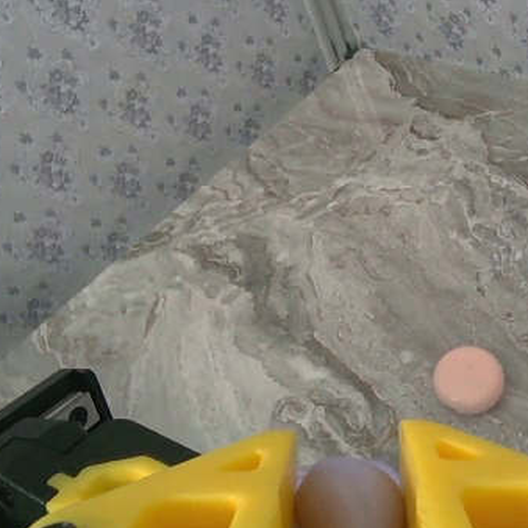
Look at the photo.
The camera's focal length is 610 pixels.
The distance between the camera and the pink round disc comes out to 423 mm.
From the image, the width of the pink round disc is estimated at 47 mm.
